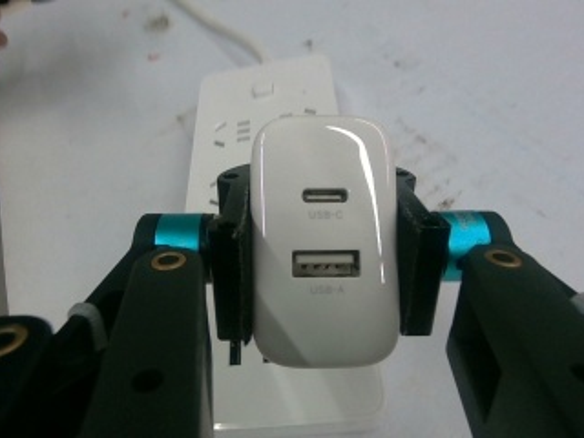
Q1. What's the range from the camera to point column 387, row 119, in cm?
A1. I'd say 25.7 cm.

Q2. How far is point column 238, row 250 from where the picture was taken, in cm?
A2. Maybe 8.2 cm.

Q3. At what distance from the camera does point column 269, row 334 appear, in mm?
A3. Looks like 92 mm.

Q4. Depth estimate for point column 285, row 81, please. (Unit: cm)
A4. Roughly 24.7 cm from the viewpoint.

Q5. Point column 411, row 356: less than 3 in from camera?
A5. nope

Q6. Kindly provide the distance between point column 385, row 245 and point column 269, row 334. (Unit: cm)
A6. About 3.4 cm, straight-line.

